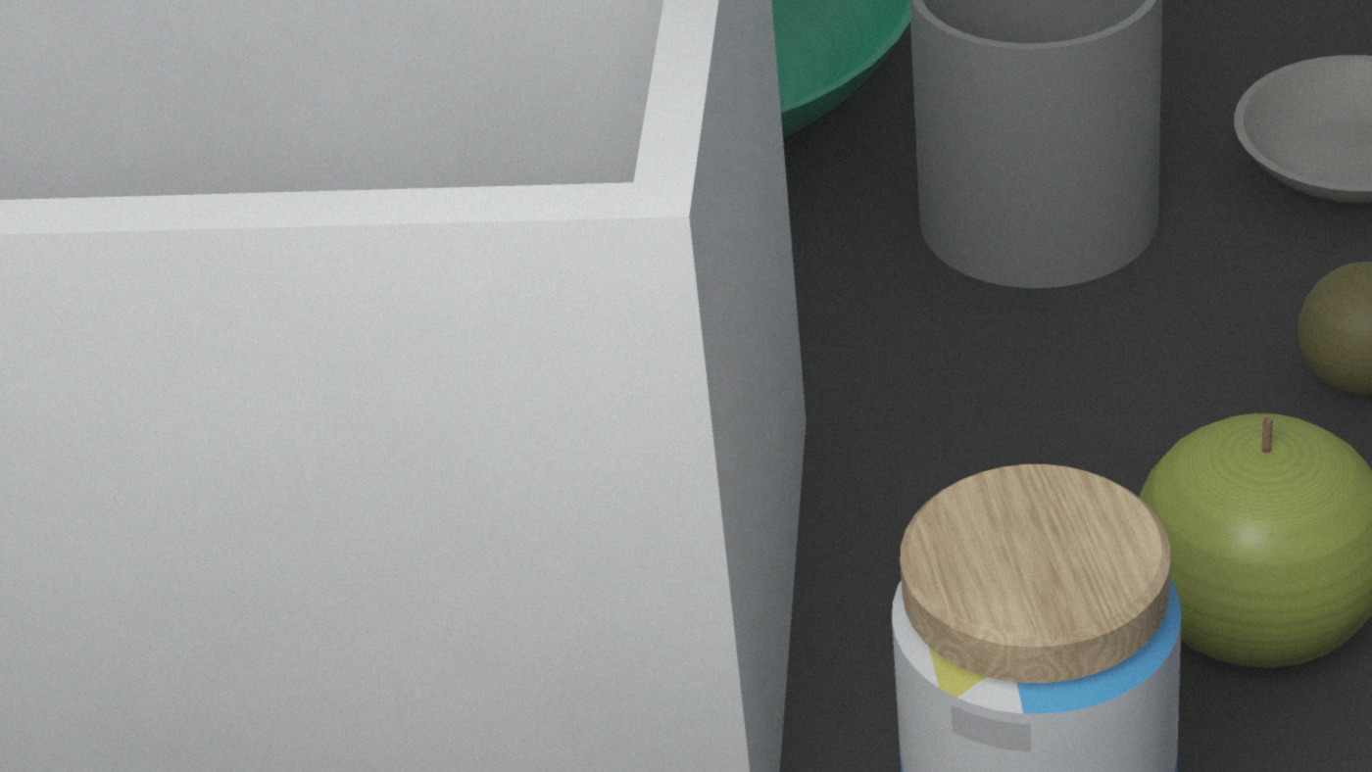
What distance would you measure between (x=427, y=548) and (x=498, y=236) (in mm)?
89

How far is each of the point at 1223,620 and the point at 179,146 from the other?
317 millimetres

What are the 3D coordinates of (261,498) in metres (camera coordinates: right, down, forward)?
(-0.094, 0.025, 0.624)

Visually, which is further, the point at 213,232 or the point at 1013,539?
the point at 1013,539

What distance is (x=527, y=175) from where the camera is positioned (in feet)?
2.602

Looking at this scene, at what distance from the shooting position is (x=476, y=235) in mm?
573

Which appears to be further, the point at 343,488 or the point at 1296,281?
the point at 1296,281

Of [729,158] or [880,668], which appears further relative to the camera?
[880,668]

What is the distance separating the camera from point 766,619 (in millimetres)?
717

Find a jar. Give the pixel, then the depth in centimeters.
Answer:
(1037,628), 61.2 centimeters

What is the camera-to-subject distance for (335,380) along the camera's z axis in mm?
600

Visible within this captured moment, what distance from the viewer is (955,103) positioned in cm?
86.7

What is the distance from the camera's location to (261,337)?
59.5 centimetres

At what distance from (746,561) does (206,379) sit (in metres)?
0.140

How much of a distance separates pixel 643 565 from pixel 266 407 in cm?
9.1

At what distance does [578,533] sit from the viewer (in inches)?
24.51

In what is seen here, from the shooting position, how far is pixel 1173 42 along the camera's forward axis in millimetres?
1002

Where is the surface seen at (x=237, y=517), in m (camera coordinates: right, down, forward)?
(-0.100, 0.029, 0.628)
